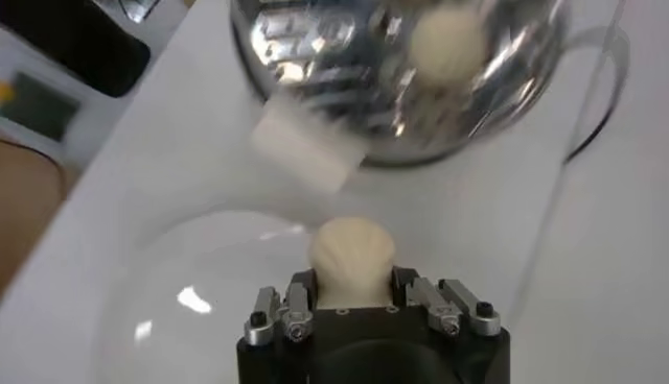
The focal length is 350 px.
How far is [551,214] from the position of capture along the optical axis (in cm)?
53.6

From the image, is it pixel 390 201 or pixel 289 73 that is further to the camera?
pixel 390 201

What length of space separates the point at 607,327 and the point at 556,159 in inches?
10.76

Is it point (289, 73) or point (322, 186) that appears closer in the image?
point (322, 186)

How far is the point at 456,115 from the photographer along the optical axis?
34.2 centimetres

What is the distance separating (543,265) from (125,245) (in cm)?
57.6

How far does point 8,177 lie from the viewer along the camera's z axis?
1050 mm

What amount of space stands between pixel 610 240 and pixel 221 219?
590mm

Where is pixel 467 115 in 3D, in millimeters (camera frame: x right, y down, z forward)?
(124, -79, 326)

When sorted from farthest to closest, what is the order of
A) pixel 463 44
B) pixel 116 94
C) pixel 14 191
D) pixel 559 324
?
pixel 14 191 > pixel 116 94 > pixel 559 324 > pixel 463 44

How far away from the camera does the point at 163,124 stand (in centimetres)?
43.3

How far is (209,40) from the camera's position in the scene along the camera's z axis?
0.457 meters

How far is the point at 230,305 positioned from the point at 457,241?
327 mm

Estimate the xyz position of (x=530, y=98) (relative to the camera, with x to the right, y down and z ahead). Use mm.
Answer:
(158, -82, 279)

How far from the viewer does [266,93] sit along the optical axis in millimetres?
288

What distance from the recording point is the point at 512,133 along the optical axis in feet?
1.759

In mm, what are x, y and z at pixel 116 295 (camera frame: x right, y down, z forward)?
(-249, 110, 384)

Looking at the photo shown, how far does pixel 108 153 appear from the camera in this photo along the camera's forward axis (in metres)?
0.415

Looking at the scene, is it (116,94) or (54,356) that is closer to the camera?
(54,356)

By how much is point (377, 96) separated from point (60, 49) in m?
0.816

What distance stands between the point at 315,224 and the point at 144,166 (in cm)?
22.5

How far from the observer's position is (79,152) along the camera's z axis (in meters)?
0.876

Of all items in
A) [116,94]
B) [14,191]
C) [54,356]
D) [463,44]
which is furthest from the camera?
[14,191]
